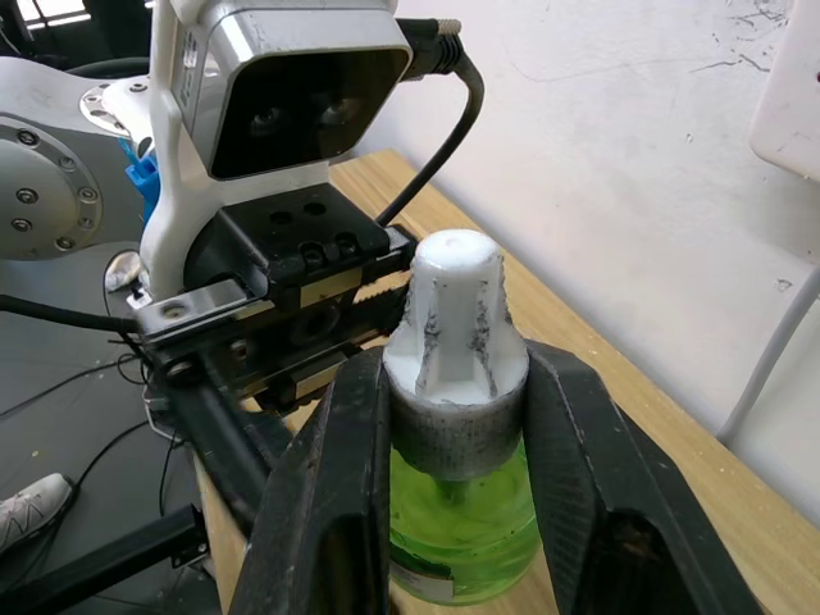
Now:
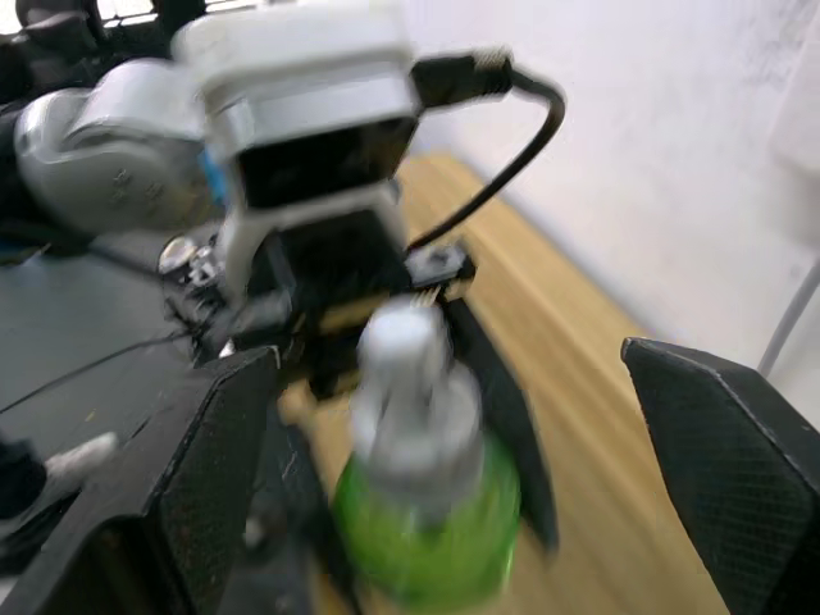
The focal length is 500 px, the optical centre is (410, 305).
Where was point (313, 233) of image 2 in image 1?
moved
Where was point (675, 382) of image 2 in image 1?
on the gripper
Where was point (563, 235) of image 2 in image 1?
[521, 241]
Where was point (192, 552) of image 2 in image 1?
on the gripper
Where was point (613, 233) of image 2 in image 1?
[575, 239]
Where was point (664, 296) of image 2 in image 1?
[635, 309]
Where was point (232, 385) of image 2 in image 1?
on the gripper
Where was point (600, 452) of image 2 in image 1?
hidden
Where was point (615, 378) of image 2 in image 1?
hidden
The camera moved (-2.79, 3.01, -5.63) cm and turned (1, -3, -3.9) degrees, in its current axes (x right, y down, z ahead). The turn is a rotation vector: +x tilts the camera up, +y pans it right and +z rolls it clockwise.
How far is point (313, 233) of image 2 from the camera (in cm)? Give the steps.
In image 1: it moved, so can't triangulate
Depth by eye ~ 14.2 cm
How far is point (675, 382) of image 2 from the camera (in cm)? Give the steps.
In image 1: it moves with the camera, so can't triangulate
Depth by eye ~ 8.4 cm
